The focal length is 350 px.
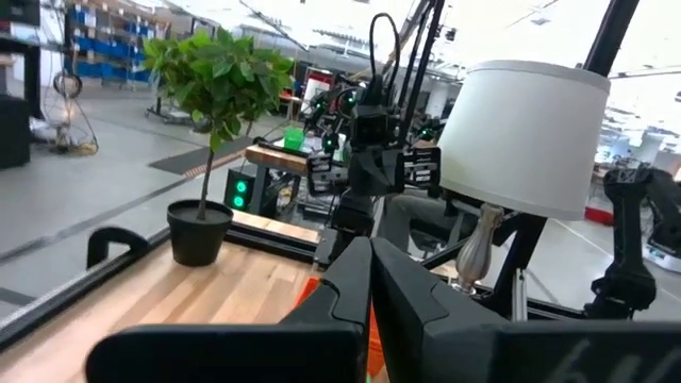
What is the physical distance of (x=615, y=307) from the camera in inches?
29.15

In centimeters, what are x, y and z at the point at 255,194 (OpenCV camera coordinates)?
(-58.2, -0.1, 231.4)

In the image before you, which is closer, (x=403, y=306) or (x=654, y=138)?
(x=403, y=306)

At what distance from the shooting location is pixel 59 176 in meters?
2.923

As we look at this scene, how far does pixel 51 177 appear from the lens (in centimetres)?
289.0

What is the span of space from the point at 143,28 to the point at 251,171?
4.075m

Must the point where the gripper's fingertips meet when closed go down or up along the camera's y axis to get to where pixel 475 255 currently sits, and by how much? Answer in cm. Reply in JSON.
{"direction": "down", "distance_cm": 9.3}

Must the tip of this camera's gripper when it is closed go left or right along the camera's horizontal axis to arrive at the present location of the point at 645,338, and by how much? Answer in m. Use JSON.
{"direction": "right", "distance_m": 0.021}

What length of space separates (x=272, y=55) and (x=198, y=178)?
11.336ft

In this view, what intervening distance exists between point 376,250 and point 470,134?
18.89 inches

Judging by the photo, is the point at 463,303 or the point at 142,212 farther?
the point at 142,212

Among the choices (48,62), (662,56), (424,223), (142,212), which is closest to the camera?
(424,223)

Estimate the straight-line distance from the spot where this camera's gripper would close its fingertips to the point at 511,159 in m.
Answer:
0.448

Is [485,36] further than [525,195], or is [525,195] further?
[485,36]

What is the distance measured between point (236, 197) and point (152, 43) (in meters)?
2.138

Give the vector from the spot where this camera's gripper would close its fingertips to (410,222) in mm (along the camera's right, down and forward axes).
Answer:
(408, 158, 2028)

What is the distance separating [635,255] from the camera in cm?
72.0

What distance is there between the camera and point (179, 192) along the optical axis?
3209 millimetres

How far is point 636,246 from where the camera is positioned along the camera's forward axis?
72.1cm

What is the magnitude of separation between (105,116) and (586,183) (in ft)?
20.561

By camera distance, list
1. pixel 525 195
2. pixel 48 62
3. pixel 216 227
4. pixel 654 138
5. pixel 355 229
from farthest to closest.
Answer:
pixel 654 138 → pixel 48 62 → pixel 355 229 → pixel 216 227 → pixel 525 195

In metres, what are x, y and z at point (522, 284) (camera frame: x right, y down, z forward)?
(0.381, 0.191, 0.724)

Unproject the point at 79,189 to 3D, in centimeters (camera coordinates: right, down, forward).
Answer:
(-214.6, -3.6, 277.5)

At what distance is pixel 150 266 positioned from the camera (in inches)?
24.58

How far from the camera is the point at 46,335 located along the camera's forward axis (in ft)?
1.421

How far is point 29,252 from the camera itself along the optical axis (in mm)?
1900

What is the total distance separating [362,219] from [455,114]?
29.7 cm
